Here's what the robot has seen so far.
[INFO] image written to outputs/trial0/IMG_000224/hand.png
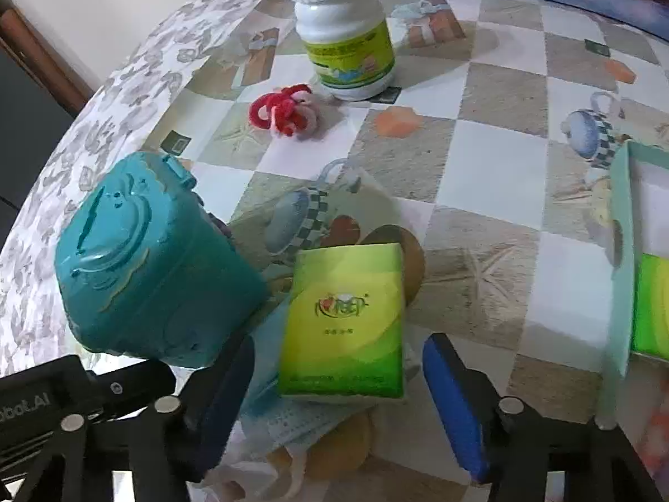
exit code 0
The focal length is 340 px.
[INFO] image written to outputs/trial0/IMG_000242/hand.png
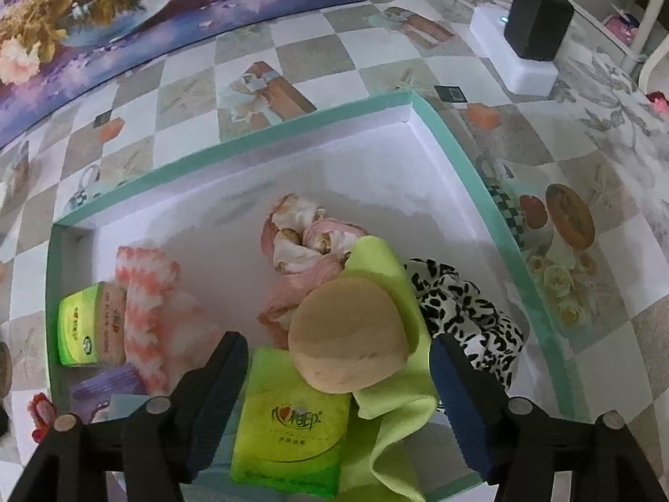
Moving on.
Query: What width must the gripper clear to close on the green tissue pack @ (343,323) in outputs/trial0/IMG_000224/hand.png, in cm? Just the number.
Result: 4.6
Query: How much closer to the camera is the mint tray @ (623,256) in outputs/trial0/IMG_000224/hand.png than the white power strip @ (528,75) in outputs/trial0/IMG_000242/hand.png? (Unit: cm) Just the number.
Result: 12.0
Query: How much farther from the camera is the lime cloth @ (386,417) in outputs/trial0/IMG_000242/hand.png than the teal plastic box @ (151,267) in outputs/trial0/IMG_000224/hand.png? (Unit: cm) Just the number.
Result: 2.7
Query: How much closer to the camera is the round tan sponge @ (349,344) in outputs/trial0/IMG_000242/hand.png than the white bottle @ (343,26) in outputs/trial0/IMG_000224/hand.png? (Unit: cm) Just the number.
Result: 4.2
